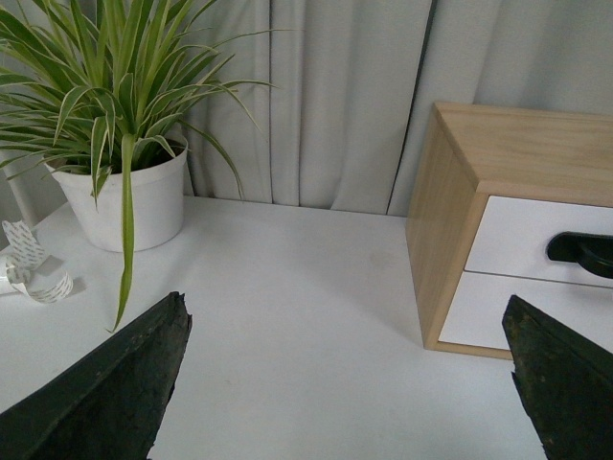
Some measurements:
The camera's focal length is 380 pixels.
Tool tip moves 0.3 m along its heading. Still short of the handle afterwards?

no

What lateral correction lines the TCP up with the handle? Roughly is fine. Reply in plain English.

0.22 m right, roughly.

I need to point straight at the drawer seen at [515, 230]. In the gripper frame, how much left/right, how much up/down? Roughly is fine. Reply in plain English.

Go 0.17 m right and 0.09 m down.

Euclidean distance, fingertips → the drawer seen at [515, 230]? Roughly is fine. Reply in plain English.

Close to 0.29 m.

